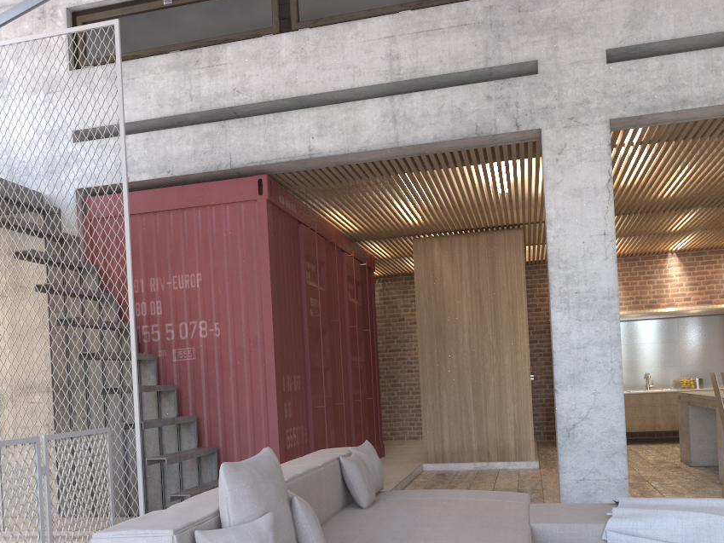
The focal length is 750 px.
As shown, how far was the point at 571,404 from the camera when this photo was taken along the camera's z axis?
19.8 ft

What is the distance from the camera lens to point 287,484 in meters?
3.58

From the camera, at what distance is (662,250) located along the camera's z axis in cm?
1318

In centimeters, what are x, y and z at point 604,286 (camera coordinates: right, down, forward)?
(194, 13, 610)

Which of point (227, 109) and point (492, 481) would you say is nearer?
point (227, 109)

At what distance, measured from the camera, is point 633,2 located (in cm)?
636

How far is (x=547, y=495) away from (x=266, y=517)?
5444 mm

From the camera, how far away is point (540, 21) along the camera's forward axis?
21.3 feet

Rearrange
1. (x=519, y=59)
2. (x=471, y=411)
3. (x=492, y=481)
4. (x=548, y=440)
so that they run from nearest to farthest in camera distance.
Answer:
(x=519, y=59) < (x=492, y=481) < (x=471, y=411) < (x=548, y=440)

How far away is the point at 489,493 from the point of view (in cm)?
490

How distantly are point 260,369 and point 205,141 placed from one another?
7.04 ft

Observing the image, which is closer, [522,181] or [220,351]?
[220,351]

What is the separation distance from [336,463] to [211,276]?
9.86ft

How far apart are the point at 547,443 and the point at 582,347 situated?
757 centimetres

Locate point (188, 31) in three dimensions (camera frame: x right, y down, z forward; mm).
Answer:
(-1626, -2213, 7330)

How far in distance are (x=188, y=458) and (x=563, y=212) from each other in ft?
12.1

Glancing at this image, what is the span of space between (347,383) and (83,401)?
138 inches

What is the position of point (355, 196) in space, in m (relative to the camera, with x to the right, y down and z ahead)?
(-0.08, -0.80, 8.33)

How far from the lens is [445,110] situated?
6.58 metres

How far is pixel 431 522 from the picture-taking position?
400 cm

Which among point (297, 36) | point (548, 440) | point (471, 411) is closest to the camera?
point (297, 36)

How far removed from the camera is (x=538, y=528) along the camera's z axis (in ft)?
13.0

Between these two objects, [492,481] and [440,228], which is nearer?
[492,481]
